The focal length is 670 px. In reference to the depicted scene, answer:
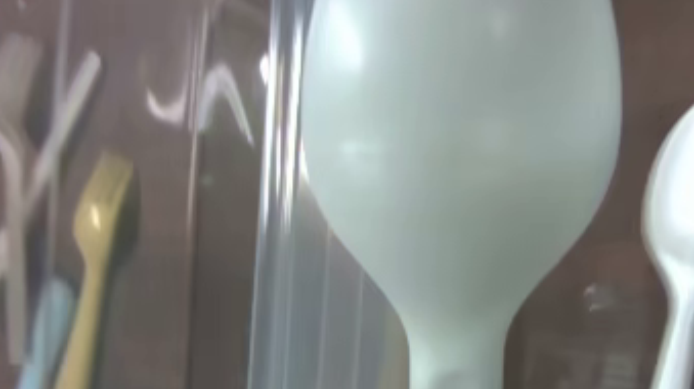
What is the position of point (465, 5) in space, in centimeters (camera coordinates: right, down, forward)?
(1.6, -2.5, 8.8)

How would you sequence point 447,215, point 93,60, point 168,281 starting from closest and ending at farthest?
point 447,215 < point 168,281 < point 93,60

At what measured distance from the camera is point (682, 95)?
21.1 cm

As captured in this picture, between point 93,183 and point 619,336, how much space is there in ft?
0.86

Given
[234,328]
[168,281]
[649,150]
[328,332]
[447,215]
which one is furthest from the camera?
[168,281]

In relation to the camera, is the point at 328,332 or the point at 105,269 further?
the point at 105,269

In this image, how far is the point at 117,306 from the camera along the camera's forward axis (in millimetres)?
348

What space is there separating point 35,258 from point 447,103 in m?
0.34

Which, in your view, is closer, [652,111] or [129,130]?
[652,111]

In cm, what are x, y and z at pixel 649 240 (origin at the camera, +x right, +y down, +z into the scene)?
(10.3, 1.6, 21.2)

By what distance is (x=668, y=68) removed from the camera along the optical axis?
8.41 inches

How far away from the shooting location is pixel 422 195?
88 mm

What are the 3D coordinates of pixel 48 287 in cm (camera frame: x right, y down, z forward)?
(-15.2, 4.9, 37.1)

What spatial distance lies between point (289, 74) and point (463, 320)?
22.1 centimetres

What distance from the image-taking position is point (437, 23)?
8.8 centimetres

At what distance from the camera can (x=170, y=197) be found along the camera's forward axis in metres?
0.33

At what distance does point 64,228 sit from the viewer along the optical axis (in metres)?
0.37

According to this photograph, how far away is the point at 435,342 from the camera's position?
0.290 ft

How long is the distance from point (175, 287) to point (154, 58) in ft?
0.36

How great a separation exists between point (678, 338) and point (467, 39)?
0.17 m

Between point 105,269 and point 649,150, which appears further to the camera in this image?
point 105,269

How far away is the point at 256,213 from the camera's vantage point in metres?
0.30

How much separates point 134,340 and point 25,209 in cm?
10.1
